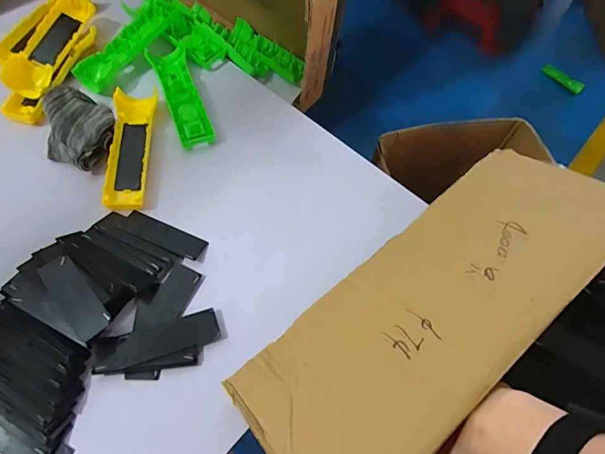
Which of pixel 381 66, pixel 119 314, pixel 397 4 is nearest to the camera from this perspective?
pixel 119 314

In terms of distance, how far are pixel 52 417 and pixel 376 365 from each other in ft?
0.909

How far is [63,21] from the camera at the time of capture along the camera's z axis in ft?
1.789

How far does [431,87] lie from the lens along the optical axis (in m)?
1.645

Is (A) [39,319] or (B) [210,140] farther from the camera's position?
(B) [210,140]

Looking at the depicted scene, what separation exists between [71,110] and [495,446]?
1.703 ft

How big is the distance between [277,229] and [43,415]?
0.279 m

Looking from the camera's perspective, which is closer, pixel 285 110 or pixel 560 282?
pixel 560 282

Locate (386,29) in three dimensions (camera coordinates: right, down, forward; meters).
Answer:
(0.383, -0.906, 1.937)

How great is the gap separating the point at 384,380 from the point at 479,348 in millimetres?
76

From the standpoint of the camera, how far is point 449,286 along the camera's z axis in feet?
1.206

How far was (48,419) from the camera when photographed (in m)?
0.343

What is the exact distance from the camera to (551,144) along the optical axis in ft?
4.758

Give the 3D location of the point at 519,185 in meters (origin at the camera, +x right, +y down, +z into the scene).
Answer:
(0.218, -0.042, 0.432)

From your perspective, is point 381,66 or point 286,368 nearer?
point 286,368

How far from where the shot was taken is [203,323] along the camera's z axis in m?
0.400

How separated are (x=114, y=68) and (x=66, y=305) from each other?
324 millimetres

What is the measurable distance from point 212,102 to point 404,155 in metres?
0.417

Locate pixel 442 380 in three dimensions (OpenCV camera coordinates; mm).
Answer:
(103, 113, 314)

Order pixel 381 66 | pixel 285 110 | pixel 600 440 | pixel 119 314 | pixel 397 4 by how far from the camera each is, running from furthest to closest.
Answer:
pixel 381 66
pixel 397 4
pixel 285 110
pixel 119 314
pixel 600 440

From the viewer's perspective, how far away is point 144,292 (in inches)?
16.12

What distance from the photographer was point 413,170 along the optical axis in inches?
32.89

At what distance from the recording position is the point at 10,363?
36.1 centimetres
